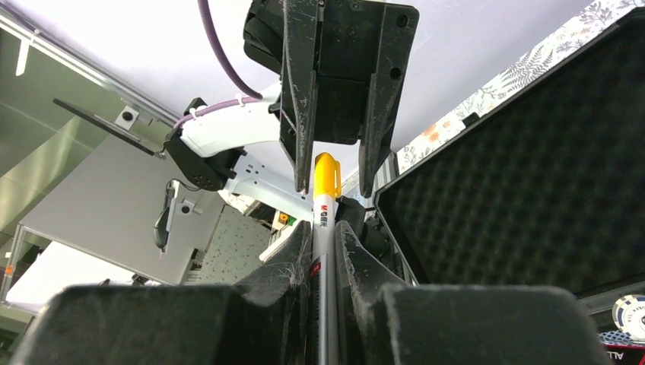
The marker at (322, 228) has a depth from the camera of 14.0 centimeters.
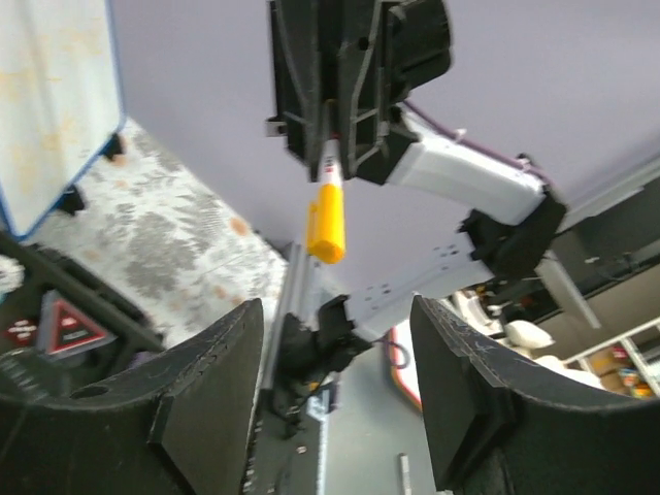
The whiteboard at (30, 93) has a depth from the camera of 42.8 centimeters.
